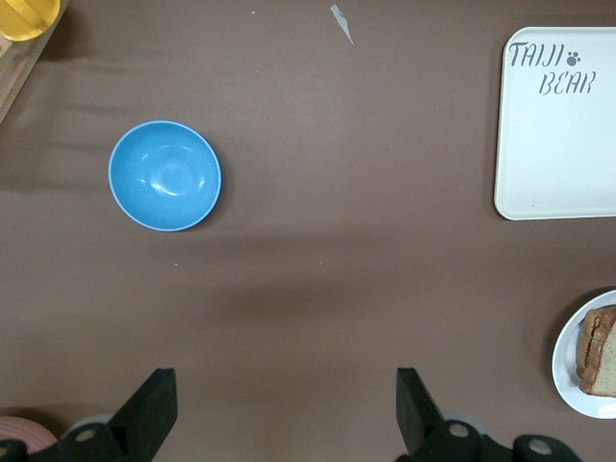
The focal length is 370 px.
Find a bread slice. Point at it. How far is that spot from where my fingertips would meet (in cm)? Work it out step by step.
Where the fingertips would meet: at (287, 376), depth ≈ 16.4 cm
Bread slice: at (598, 371), depth ≈ 54.9 cm
Ahead = object depth − fingertip depth = 54.9 − 16.4 = 38.5 cm
Right of the fingertips ≈ 43.7 cm
Down from the fingertips ≈ 13.9 cm
Distance = √(ahead² + right² + down²) = √(38.5² + 43.7² + 13.9²) = 59.9 cm
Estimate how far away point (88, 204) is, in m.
0.502
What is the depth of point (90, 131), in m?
0.485
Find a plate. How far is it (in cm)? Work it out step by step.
Location: (556, 134)
Edge pixels: (555, 27), (555, 218)
Apparent size = 218 − 27 = 191 px
Real size ≈ 26.5 cm
Depth = focal length × real size ÷ apparent size = 370 × 26.5 ÷ 191 = 51.3 cm
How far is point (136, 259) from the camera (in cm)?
52.0
